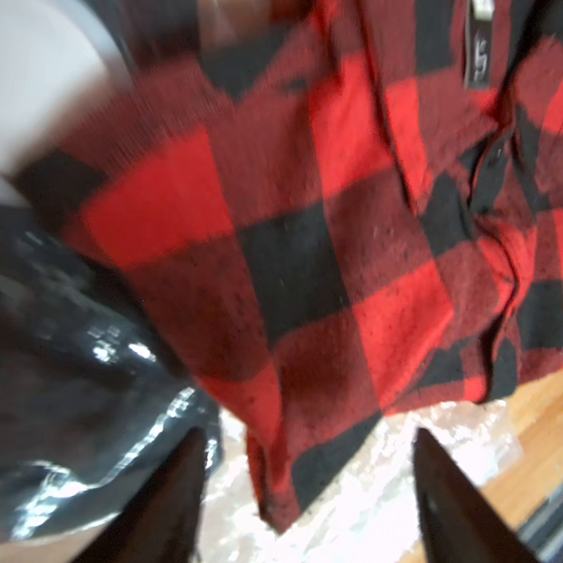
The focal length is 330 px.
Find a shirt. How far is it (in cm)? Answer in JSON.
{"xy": [368, 233], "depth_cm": 12.1}
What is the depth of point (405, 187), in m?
0.129
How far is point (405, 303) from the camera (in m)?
0.127
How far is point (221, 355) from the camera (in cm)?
10.3
